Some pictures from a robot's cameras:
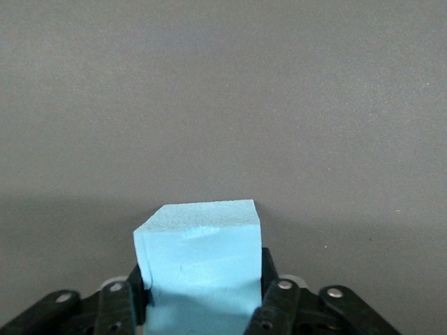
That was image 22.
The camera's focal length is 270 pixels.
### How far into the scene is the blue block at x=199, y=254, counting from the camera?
Estimated at 12.3 centimetres.

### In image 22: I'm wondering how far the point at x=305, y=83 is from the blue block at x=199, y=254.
Approximately 12.8 centimetres.

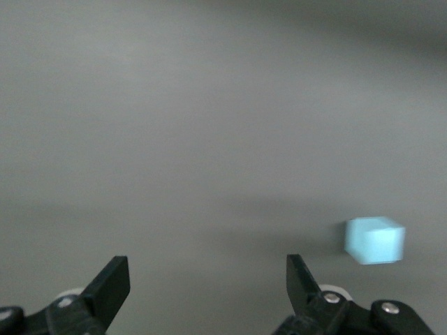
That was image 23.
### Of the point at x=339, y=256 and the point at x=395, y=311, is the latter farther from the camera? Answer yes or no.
No

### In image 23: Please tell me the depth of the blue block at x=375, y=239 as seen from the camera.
About 47.2 centimetres from the camera.

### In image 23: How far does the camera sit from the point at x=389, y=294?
About 55.0 centimetres.

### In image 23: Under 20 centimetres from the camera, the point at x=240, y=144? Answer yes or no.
No

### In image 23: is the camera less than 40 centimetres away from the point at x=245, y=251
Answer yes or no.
No

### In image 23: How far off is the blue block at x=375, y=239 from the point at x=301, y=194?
Roughly 14.8 centimetres.

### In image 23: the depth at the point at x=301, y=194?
About 50.0 centimetres from the camera.

